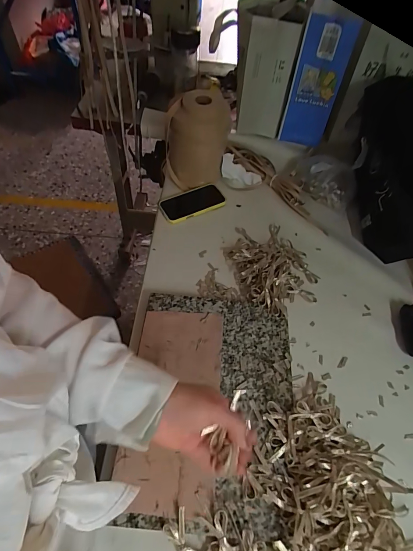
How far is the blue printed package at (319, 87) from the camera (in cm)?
76.6
